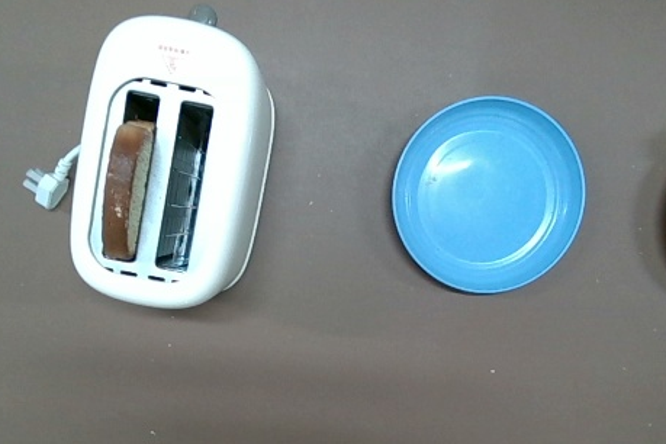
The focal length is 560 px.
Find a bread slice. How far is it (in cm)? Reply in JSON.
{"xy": [132, 150], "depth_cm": 39.5}
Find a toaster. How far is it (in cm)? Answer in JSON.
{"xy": [177, 79], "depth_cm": 42.1}
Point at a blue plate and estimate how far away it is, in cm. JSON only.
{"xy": [489, 179], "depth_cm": 58.5}
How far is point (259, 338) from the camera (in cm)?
61.2
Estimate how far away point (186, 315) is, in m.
0.61
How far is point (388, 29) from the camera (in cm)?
57.5
